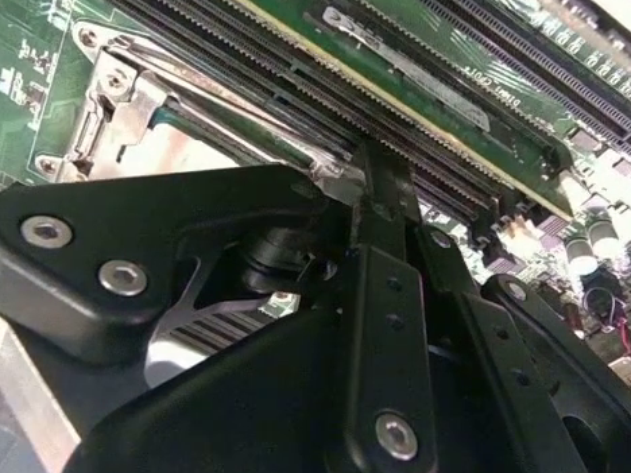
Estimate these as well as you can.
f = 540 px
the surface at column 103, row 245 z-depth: 8 centimetres
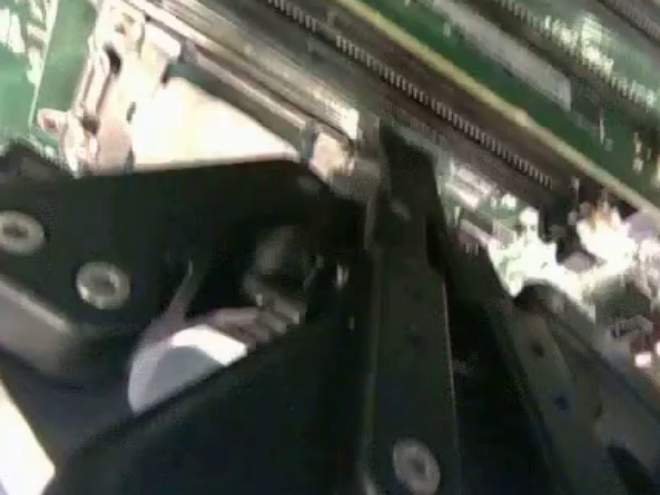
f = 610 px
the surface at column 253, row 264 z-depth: 11 centimetres
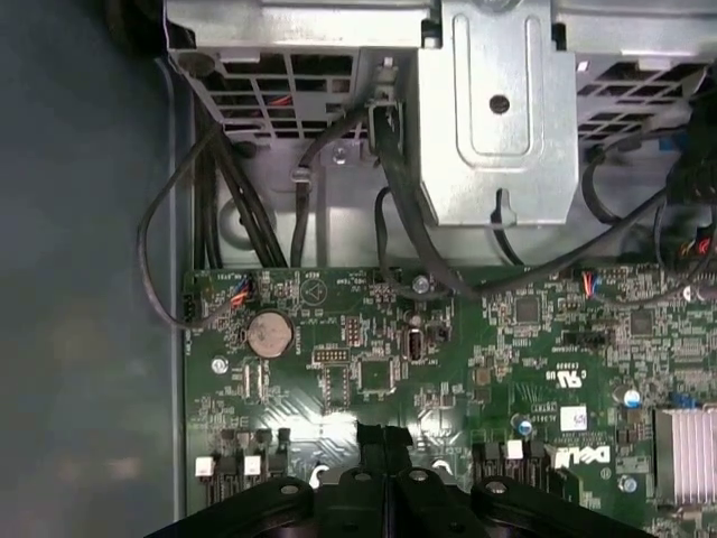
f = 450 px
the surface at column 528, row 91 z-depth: 13 centimetres
